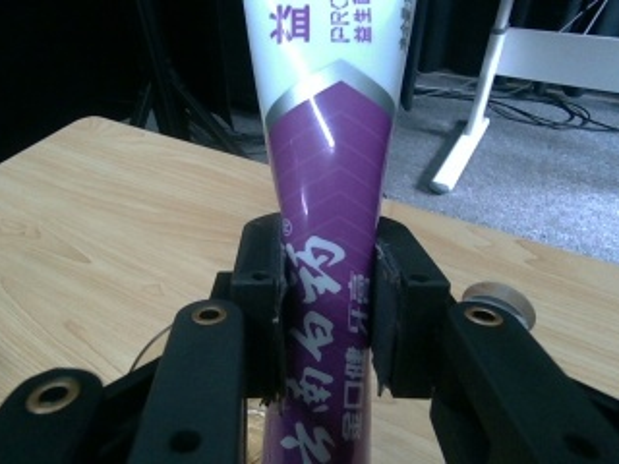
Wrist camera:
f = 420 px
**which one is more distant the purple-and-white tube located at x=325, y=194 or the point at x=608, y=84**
the point at x=608, y=84

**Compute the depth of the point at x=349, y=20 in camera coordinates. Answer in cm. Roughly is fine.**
8 centimetres

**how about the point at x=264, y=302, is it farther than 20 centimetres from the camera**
no

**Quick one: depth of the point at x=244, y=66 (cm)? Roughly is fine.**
167 centimetres

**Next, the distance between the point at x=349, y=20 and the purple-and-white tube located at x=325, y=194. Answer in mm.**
33 millimetres

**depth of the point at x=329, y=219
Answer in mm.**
85 millimetres

